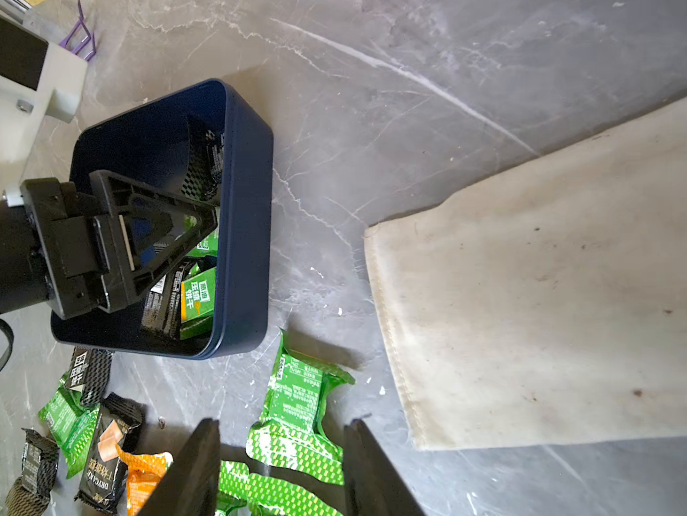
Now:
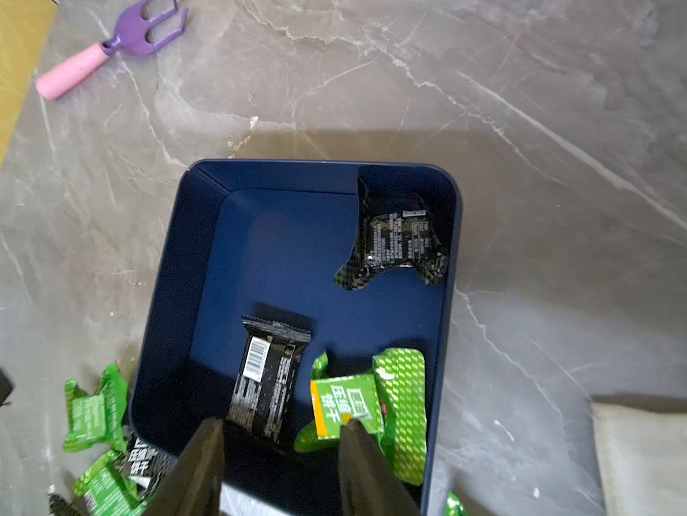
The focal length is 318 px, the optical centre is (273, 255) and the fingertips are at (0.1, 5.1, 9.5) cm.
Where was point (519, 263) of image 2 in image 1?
[318, 145]
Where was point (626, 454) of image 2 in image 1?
[383, 255]
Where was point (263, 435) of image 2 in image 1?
[161, 332]
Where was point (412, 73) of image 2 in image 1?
[242, 30]
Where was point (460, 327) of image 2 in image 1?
[284, 206]
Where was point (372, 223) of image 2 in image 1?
[210, 145]
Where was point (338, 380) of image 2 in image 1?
[194, 278]
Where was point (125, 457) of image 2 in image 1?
[70, 378]
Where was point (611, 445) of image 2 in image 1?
[375, 253]
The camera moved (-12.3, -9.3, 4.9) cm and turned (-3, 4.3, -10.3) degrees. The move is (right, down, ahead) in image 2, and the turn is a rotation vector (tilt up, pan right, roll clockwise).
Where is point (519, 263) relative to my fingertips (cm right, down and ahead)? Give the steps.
Match in image 1: (318, 145)
Lens distortion: small
With the camera's turn undone = (318, 145) rotated by (3, -4.3, 10.3) degrees = (315, 135)
Parallax in x = 315 − 519 = -204 px
Pixels from centre = 315 − 273 = 42 px
Depth = (focal length × move right − pixels from centre × move ahead) / parallax = (318 × (-12.3) − 42 × 4.9) / (-204) = (-3911.4 − 205.8) / (-204) = -4117.2 / (-204) = 20.2 cm
Right of the camera = (x − centre x) × depth / focal length = (519 − 273) × 20.2 / 318 = 15.6 cm
Down from the camera = (y − centre y) × depth / focal length = (263 − 255) × 20.2 / 318 = 0.5 cm
From the fingertips = (right, down, depth) − fingertips = (15.6, 0.5, 20.2) − (0.1, 5.1, 9.5) = (15.5, -4.6, 10.7) cm
Is that point where the fingertips would close? no
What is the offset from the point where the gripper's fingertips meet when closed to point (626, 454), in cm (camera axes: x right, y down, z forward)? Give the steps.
Match in image 1: (383, 255)
Lens distortion: small
With the camera's turn undone = (383, 255) rotated by (3, -4.3, 10.3) degrees = (357, 256)
Parallax in x = 357 − 626 = -269 px
Pixels from centre = 357 − 273 = 84 px
Depth = (focal length × move right − pixels from centre × move ahead) / parallax = (318 × (-12.3) − 84 × 4.9) / (-269) = (-3911.4 − 411.6) / (-269) = -4323 / (-269) = 16.1 cm
Right of the camera ≈ 18.0 cm
Down from the camera ≈ 9.5 cm
From the fingertips = (right, down, depth) − fingertips = (18.0, 9.5, 16.1) − (0.1, 5.1, 9.5) = (17.9, 4.4, 6.6) cm
Is that point where the fingertips would close? no
